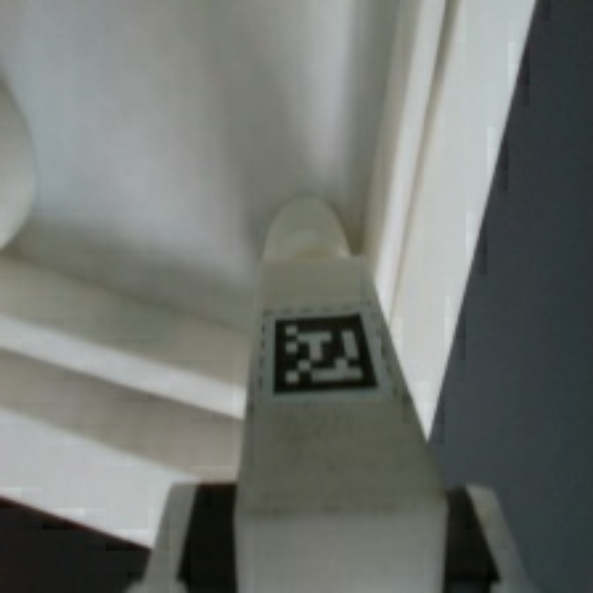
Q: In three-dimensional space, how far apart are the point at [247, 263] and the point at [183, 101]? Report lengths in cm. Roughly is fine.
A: roughly 4 centimetres
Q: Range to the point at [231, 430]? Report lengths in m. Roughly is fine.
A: Somewhere near 0.16 metres.
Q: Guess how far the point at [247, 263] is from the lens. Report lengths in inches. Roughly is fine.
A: Roughly 6 inches from the viewpoint.
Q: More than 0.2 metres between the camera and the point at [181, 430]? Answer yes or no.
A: no
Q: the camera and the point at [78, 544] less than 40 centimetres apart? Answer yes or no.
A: yes
